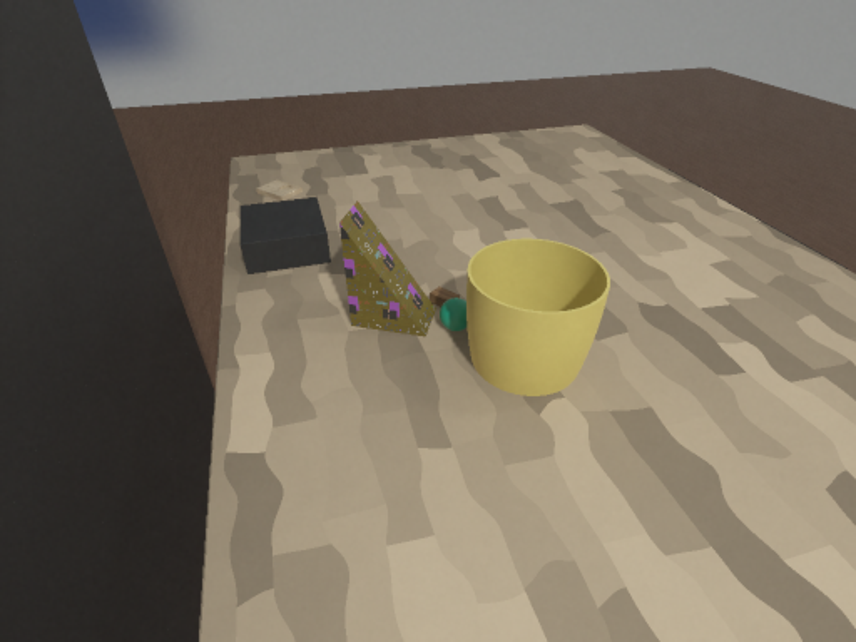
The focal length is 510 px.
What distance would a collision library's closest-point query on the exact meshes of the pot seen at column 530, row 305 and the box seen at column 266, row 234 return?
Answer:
27.7 centimeters.
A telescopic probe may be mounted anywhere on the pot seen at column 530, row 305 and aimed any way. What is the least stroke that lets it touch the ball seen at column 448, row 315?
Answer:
1.0 centimeters.
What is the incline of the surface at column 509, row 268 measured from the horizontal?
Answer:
88 degrees.
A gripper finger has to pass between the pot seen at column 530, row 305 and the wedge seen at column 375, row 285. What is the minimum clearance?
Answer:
6.1 centimeters.
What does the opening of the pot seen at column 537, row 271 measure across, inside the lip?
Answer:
14.4 centimeters.
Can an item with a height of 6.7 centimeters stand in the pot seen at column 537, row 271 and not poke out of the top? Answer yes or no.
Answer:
Yes.
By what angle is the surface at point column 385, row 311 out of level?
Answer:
90 degrees.
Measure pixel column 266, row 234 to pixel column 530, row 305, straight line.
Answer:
40.4 centimeters.
